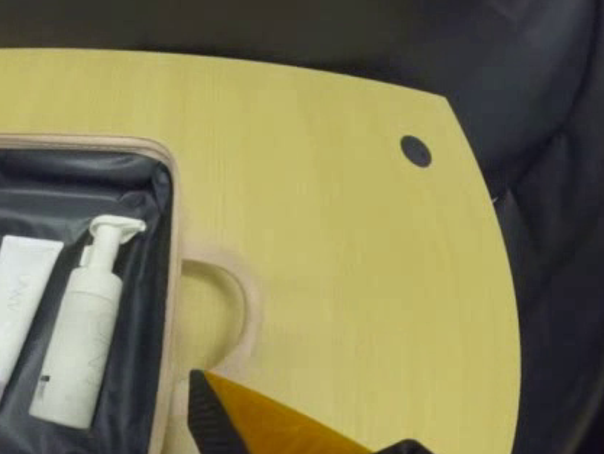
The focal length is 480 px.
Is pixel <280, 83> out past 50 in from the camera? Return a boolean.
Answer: false
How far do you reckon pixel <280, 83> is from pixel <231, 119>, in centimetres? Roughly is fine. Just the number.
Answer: 12
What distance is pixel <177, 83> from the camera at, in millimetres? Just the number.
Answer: 561
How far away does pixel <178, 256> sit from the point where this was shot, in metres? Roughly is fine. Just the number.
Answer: 0.32
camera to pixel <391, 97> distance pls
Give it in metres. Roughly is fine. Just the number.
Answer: 0.67
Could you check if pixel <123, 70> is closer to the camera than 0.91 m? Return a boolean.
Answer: true
